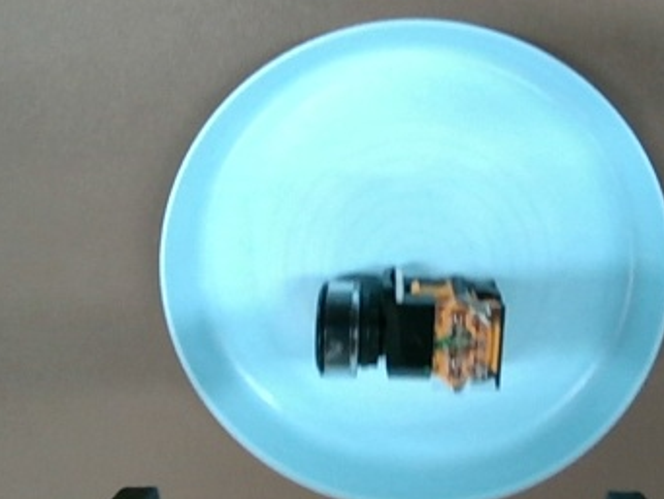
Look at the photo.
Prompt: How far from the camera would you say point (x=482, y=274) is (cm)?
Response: Looking through the camera, point (x=482, y=274) is about 28.4 centimetres away.

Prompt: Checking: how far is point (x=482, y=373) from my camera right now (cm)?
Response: Along the camera's viewing axis, point (x=482, y=373) is 26.7 centimetres out.

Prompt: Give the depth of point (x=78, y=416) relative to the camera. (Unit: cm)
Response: The range from the camera to point (x=78, y=416) is 32.6 centimetres.

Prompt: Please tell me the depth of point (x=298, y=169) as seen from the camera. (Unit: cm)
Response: Measured from the camera, point (x=298, y=169) is 28.1 centimetres away.

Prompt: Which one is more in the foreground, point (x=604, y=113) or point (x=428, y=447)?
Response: Comparing how far point (x=604, y=113) and point (x=428, y=447) are from the camera, the nearer is point (x=604, y=113).

